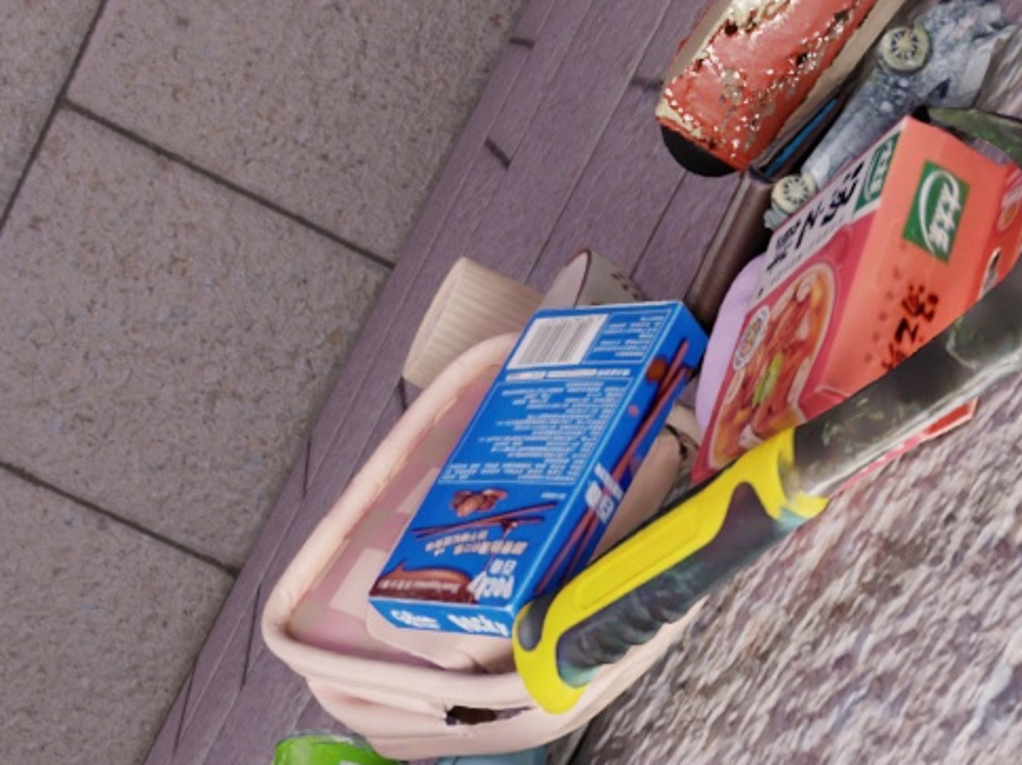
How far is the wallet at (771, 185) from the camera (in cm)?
83.3
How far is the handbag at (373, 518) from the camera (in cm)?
82.2
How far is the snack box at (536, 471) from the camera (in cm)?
78.4
